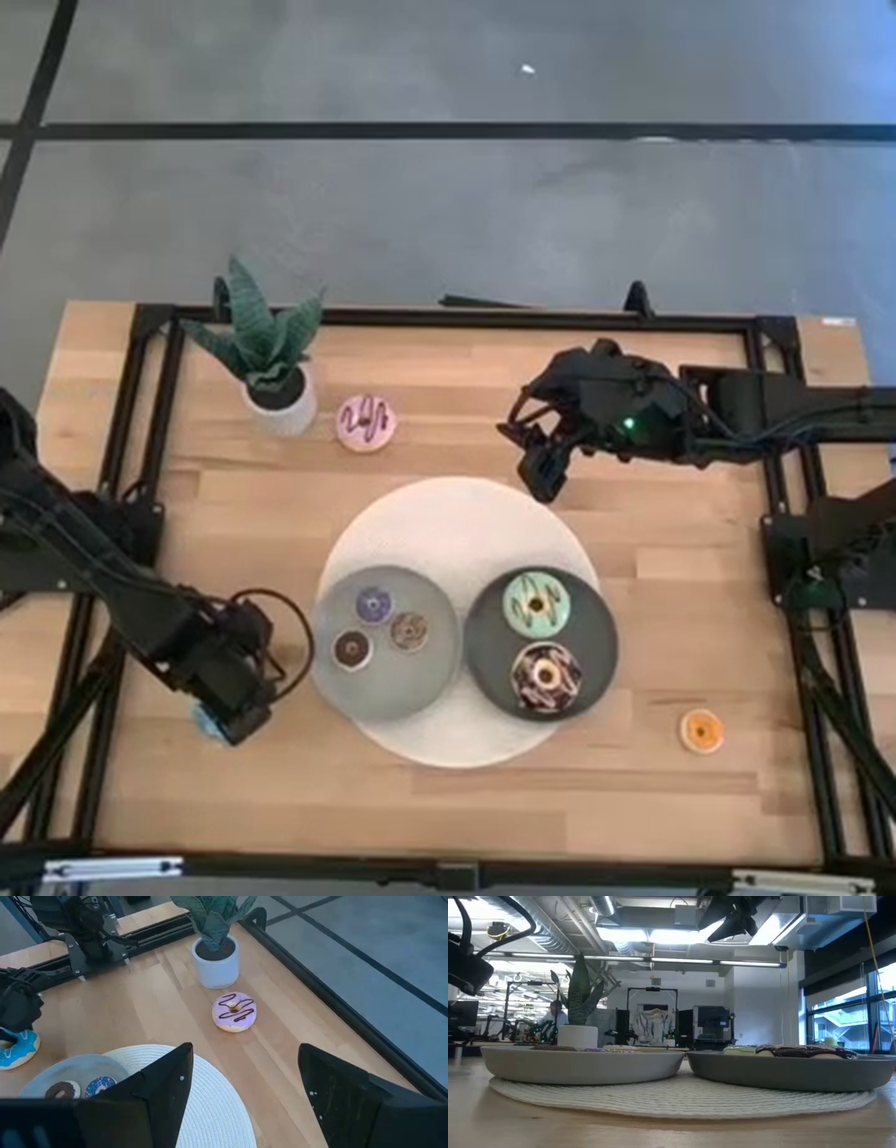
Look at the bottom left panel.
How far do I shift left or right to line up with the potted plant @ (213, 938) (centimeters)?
left by 3.1cm
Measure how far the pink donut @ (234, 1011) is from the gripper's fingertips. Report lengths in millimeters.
312mm
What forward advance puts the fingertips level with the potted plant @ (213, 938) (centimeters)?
34.5cm
